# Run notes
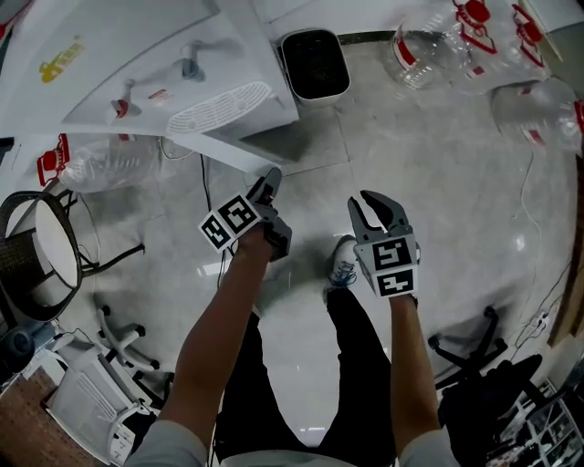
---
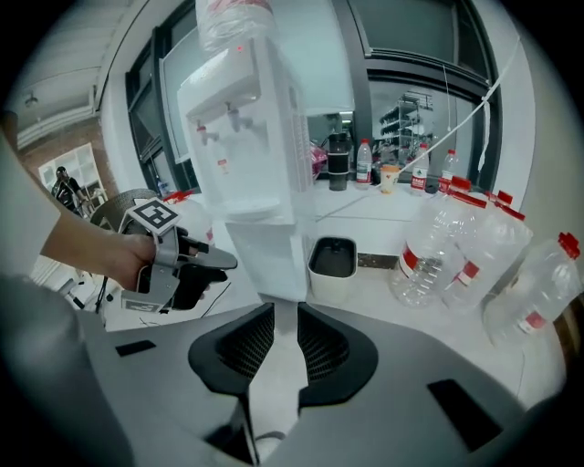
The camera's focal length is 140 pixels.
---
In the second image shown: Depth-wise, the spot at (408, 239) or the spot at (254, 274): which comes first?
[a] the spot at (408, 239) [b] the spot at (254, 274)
a
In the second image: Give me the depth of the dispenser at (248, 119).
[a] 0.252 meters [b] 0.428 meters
a
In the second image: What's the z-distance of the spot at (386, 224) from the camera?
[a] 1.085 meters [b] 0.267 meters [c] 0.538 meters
c
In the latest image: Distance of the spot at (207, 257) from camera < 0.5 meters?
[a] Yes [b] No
a
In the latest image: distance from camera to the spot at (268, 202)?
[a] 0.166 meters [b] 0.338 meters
b
